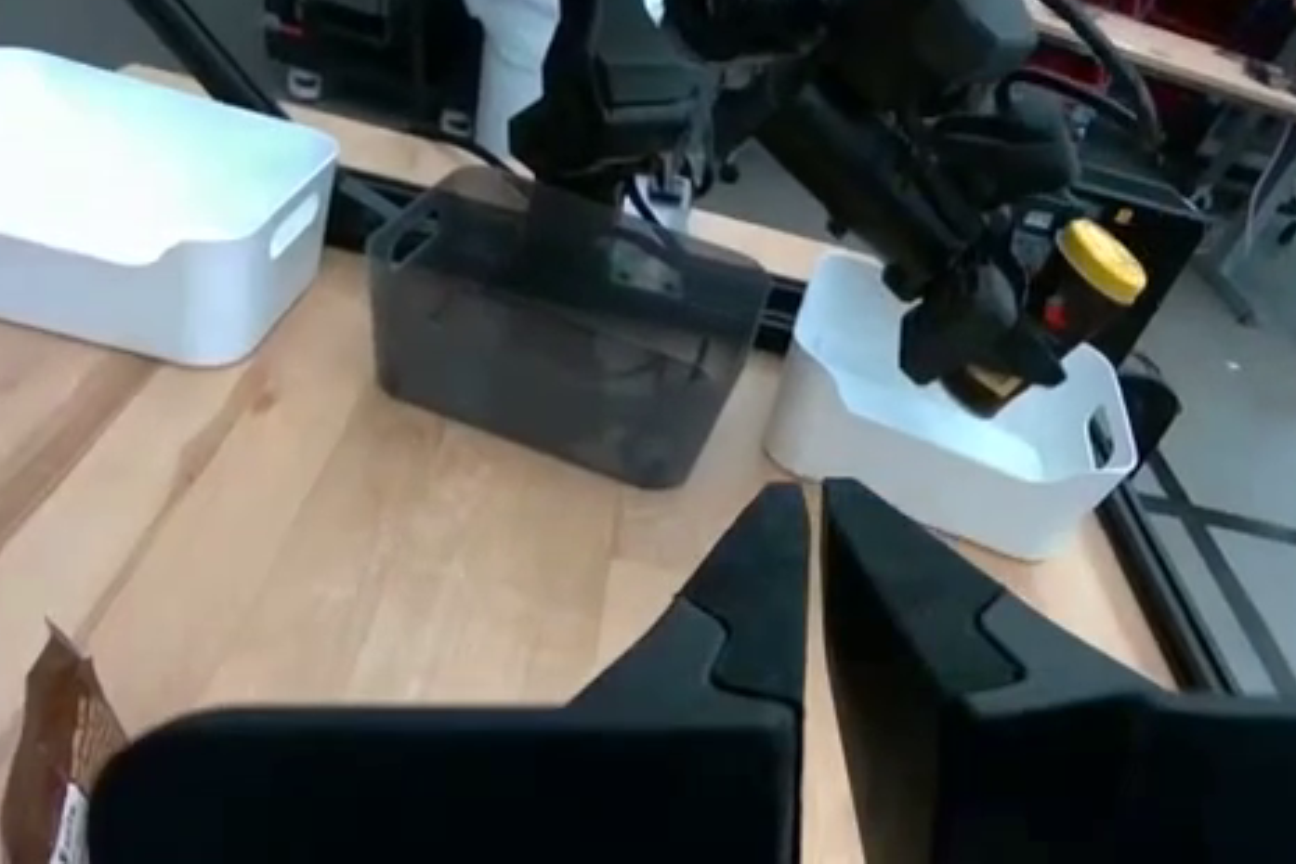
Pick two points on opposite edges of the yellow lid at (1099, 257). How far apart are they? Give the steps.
Actual size ≈ 5.2 cm
Opposite edges: (1067, 225), (1138, 296)
Size in the image = sqrt((1138 - 1067)^2 + (296 - 225)^2) = 100 px
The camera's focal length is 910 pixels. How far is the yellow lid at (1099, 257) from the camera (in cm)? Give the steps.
Depth = focal length * actual size / size in the image = 910 * 5.2 / 100 = 47.3 cm
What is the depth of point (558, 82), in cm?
50.6
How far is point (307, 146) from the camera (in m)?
0.506
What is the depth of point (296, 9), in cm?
253.6
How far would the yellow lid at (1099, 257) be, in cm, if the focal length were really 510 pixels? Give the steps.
Depth = focal length * actual size / size in the image = 510 * 5.2 / 100 = 26.5 cm
